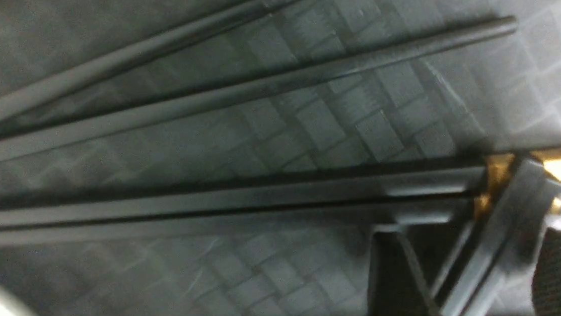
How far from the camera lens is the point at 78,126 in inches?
4.64

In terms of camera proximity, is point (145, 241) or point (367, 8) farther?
point (145, 241)

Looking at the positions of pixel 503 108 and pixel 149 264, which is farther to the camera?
pixel 149 264

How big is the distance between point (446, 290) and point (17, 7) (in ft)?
0.41

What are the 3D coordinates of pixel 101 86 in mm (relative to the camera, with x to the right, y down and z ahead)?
(-45, -18, 116)

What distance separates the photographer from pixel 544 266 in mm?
110

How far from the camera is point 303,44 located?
10.8 cm

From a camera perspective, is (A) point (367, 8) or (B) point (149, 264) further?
(B) point (149, 264)

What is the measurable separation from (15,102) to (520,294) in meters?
0.14

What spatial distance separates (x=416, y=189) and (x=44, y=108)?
0.316 feet

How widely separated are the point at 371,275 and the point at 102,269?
0.07 meters

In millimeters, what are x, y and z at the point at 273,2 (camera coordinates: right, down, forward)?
(-2, -36, 104)

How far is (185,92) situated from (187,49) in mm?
11

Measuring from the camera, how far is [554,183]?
0.336ft

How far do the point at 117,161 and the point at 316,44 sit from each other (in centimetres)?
6.0

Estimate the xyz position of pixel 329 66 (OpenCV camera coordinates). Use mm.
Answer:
(12, -22, 107)

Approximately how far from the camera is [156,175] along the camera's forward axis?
123 millimetres

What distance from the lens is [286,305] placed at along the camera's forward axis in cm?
13.2

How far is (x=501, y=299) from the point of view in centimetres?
12.6

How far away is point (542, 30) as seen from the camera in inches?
4.06

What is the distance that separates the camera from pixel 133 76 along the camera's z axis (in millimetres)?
114
